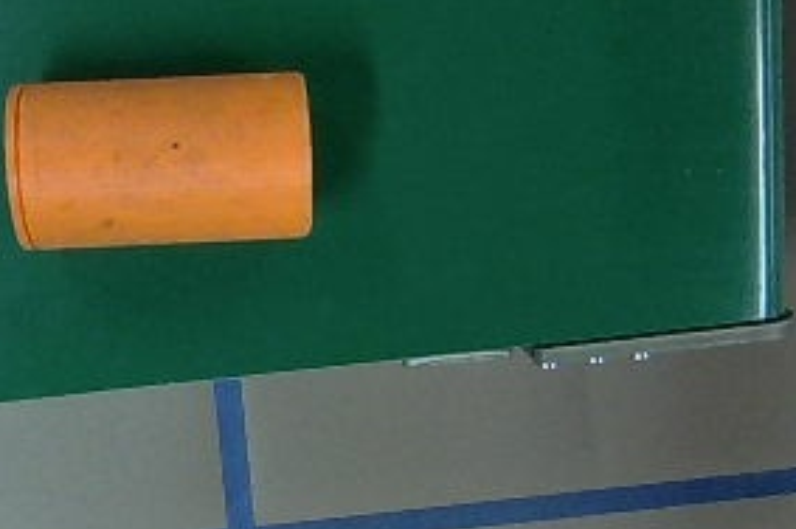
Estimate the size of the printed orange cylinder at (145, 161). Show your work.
True size ≈ 8.0 cm
Edges: (6, 168), (310, 154)
Apparent size = √((310 - 6)² + (168 - 154)²) = 304 px
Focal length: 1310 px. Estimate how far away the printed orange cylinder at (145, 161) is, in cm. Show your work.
Distance = focal length × true size / apparent size = 1310 × 8.0 / 304 = 34.5 cm
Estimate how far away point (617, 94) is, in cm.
38.0
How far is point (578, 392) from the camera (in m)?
0.475
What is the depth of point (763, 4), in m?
0.374
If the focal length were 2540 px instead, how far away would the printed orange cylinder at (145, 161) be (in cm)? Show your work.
Distance = focal length × true size / apparent size = 2540 × 8.0 / 304 = 66.8 cm
